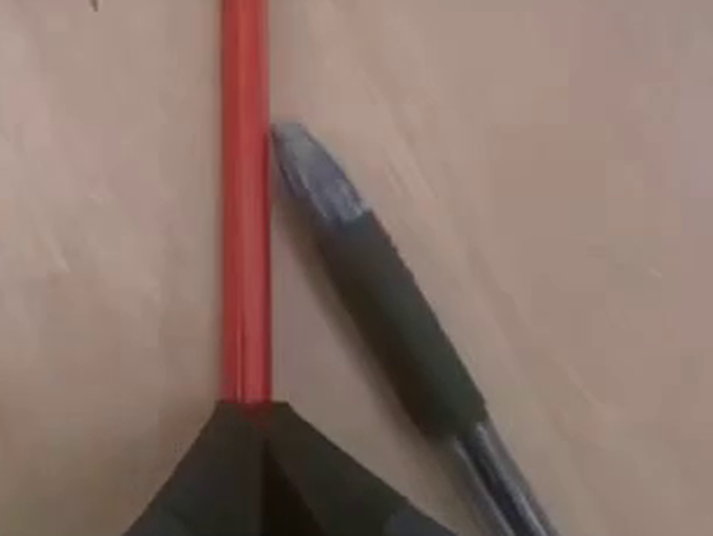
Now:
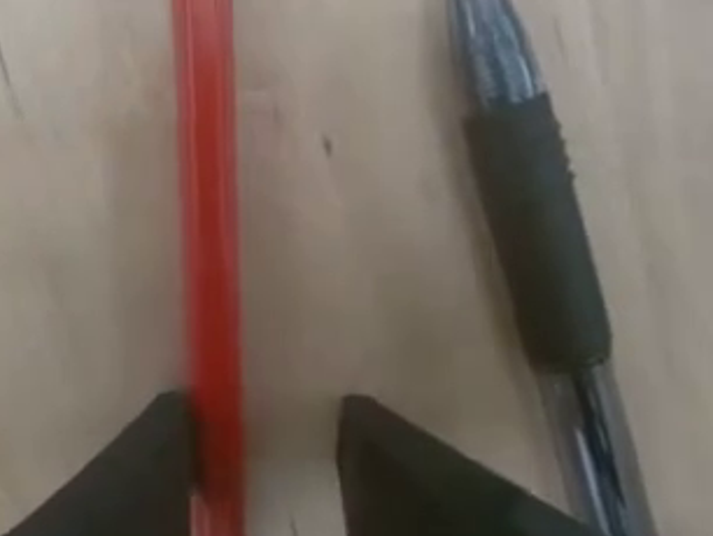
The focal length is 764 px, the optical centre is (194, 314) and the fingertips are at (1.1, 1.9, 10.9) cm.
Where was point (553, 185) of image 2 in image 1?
[392, 277]
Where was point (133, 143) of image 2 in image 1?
[62, 296]
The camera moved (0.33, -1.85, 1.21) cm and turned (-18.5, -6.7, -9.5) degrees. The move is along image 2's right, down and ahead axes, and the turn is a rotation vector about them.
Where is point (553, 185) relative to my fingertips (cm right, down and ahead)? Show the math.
In image 1: (392, 277)
Lens distortion: small
Without the rotation = (392, 277) rotated by (18.5, 6.7, 9.5) degrees = (533, 57)
Shift in y = 57 - 185 = -128 px
Pixels from centre = 57 - 314 = -257 px
Depth = (focal length × move down - pixels from centre × move ahead) / shift = (764 × (-1.85) - (-257) × 1.21) / (-128) = (-1413.4 - (-310.97)) / (-128) = -1102.43 / (-128) = 8.6 cm
Right of the camera = (x - centre x) × depth / focal length = (553 - 194) × 8.6 / 764 = 4.0 cm
Down from the camera = (y - centre y) × depth / focal length = (185 - 314) × 8.6 / 764 = -1.5 cm
Offset = (right, down, depth) - fingertips = (4.0, -1.5, 8.6) - (1.1, 1.9, 10.9) = (2.9, -3.4, -2.3) cm
Between the fingers? no
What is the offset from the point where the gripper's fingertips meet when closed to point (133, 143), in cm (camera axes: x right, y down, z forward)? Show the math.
In image 1: (62, 296)
Lens distortion: small
Without the rotation = (62, 296) rotated by (18.5, 6.7, 9.5) degrees = (174, 25)
Shift in y = 25 - 143 = -118 px
Pixels from centre = 25 - 314 = -289 px
Depth = (focal length × move down - pixels from centre × move ahead) / shift = (764 × (-1.85) - (-289) × 1.21) / (-118) = (-1413.4 - (-349.69)) / (-118) = -1063.71 / (-118) = 9.0 cm
Right of the camera = (x - centre x) × depth / focal length = (133 - 194) × 9.0 / 764 = -0.7 cm
Down from the camera = (y - centre y) × depth / focal length = (143 - 314) × 9.0 / 764 = -2.0 cm
Offset = (right, down, depth) - fingertips = (-0.7, -2.0, 9.0) - (1.1, 1.9, 10.9) = (-1.8, -3.9, -1.9) cm
Between the fingers? no
